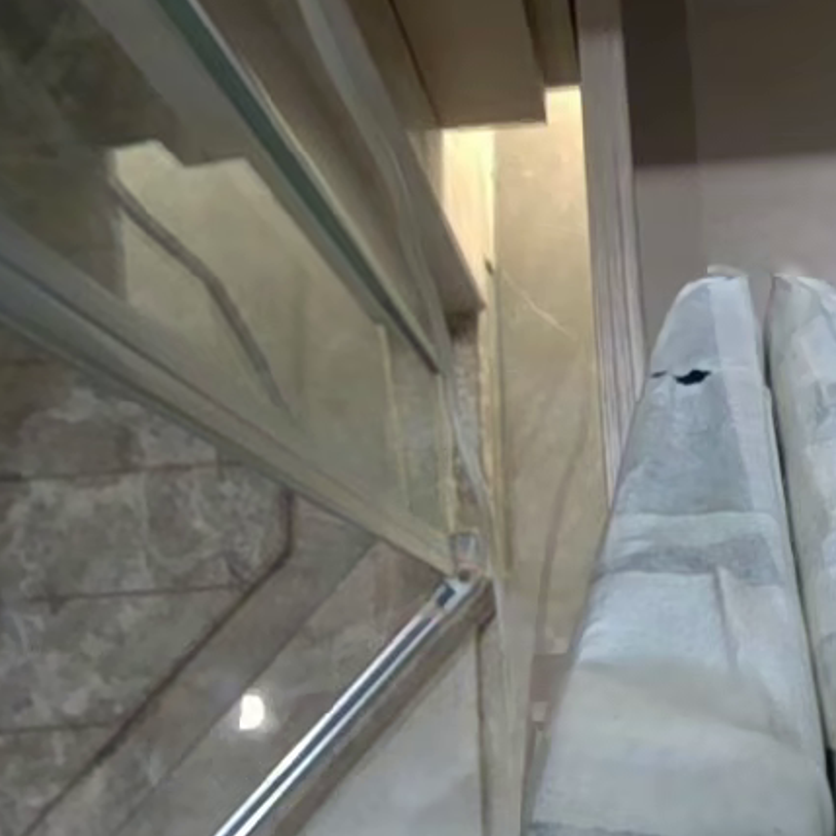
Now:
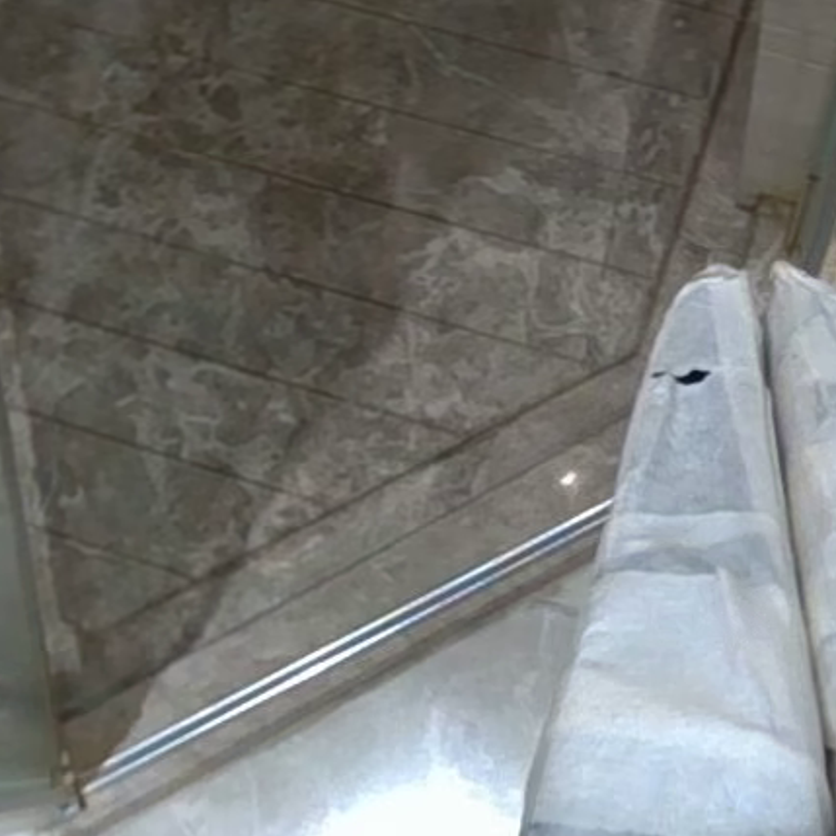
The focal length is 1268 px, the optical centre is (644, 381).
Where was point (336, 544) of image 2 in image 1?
out of view
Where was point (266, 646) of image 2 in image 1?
out of view
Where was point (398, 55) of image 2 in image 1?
out of view
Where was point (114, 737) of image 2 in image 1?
out of view
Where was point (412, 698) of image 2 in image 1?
out of view
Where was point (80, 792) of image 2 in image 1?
out of view
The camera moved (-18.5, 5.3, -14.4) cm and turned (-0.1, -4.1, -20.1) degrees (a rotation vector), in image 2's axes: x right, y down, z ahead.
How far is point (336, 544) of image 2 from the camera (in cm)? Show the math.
In image 1: out of view, so can't triangulate
Depth: about 90.8 cm
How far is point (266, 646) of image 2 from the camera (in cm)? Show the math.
In image 1: out of view, so can't triangulate
Depth: about 88.7 cm
